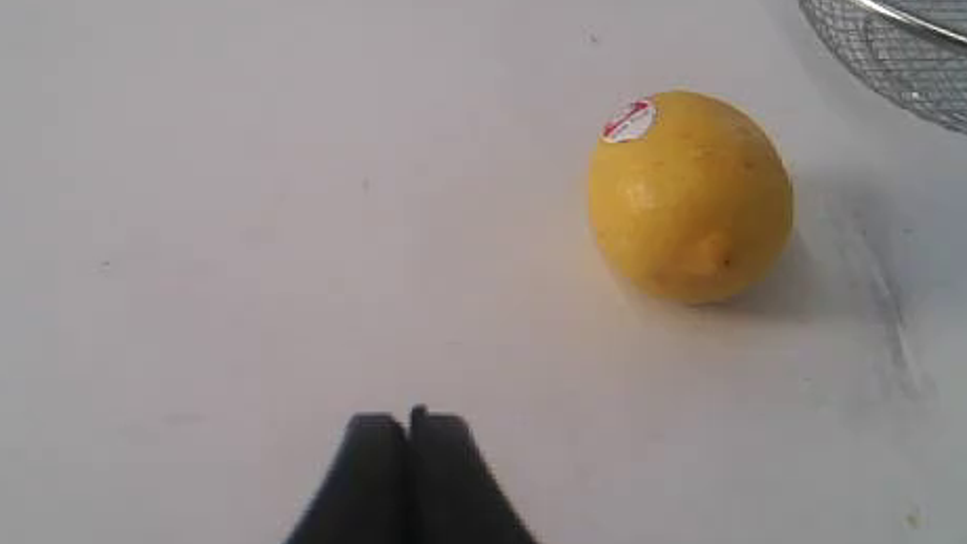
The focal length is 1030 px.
Operator: If someone wants to set a spoon beside the lemon on the side opposite the gripper, which side, right or left, in the camera's view should they use? Return JSON.
Robot: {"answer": "right"}
Operator: To put the lemon at the image centre by sliding the object itself, should it move right or left? Return JSON.
Robot: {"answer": "left"}
